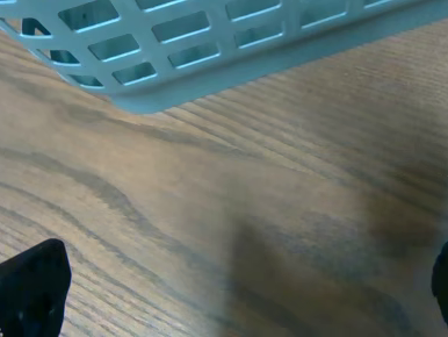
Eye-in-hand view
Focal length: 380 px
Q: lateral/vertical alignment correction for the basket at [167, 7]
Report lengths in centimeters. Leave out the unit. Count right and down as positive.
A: (-3.4, -4.8)
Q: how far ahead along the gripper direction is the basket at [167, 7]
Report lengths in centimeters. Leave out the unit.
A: 9.8
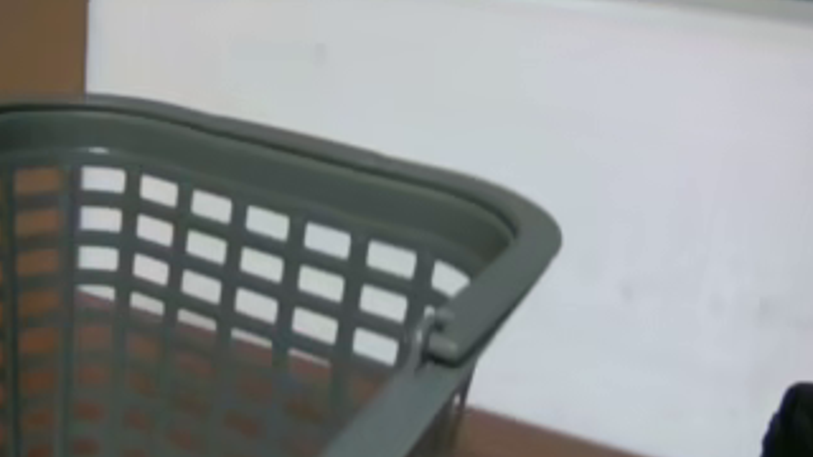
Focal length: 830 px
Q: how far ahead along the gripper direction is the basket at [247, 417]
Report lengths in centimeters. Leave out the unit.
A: 25.6
